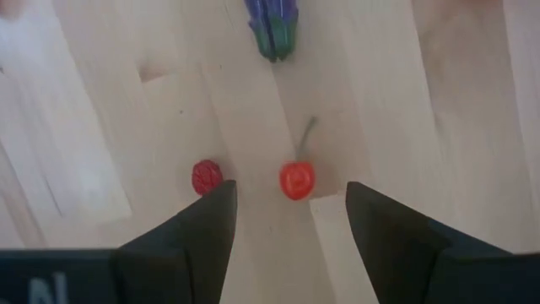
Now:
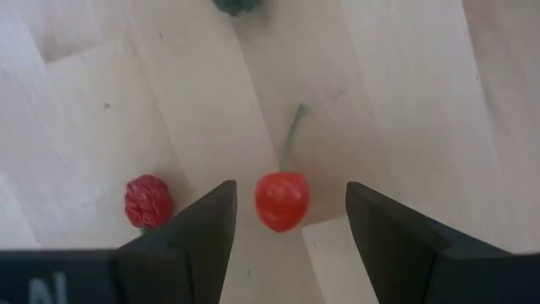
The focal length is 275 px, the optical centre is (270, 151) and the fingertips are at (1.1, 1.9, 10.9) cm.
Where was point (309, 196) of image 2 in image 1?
[315, 178]
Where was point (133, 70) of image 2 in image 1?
[201, 90]
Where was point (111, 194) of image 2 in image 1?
[181, 171]
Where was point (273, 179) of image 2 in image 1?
[292, 166]
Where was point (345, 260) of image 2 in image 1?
[340, 227]
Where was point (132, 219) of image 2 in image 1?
[197, 189]
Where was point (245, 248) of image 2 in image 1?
[269, 212]
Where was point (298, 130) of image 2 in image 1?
[310, 133]
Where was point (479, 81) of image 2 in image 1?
[431, 109]
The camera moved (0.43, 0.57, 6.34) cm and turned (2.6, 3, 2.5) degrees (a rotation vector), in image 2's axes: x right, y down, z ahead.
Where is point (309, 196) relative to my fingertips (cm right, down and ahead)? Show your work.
Match in image 1: (315, 178)
Lens distortion: small
Corrected for the turn = (315, 178) rotated by (-2.6, -3, -2.5) degrees = (302, 189)
Shift in x = 302 - 309 = -7 px, too small to triangulate
Depth ~ 12.8 cm
Right of the camera = (x - centre x) * depth / focal length = (309 - 270) * 12.8 / 275 = 1.8 cm
Down from the camera = (y - centre y) * depth / focal length = (196 - 151) * 12.8 / 275 = 2.1 cm
Offset = (right, down, depth) - fingertips = (1.8, 2.1, 12.8) - (1.1, 1.9, 10.9) = (0.7, 0.2, 1.9) cm
Between the fingers? no
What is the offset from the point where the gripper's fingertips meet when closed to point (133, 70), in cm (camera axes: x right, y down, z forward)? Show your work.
Match in image 1: (201, 90)
Lens distortion: small
Corrected for the turn = (201, 90) rotated by (-2.6, -3, -2.5) degrees = (184, 106)
Shift in x = 184 - 133 = 51 px
Pixels from centre = 184 - 270 = -86 px
Depth = (focal length * move right - pixels from centre * move ahead) / shift = (275 * 0.43 - (-86) * 6.34) / 51 = (118.25 - (-545.24)) / 51 = 663.49 / 51 = 13.0 cm
Right of the camera = (x - centre x) * depth / focal length = (133 - 270) * 13.0 / 275 = -6.5 cm
Down from the camera = (y - centre y) * depth / focal length = (70 - 151) * 13.0 / 275 = -3.8 cm
Offset = (right, down, depth) - fingertips = (-6.5, -3.8, 13.0) - (1.1, 1.9, 10.9) = (-7.6, -5.7, 2.1) cm
Between the fingers? no
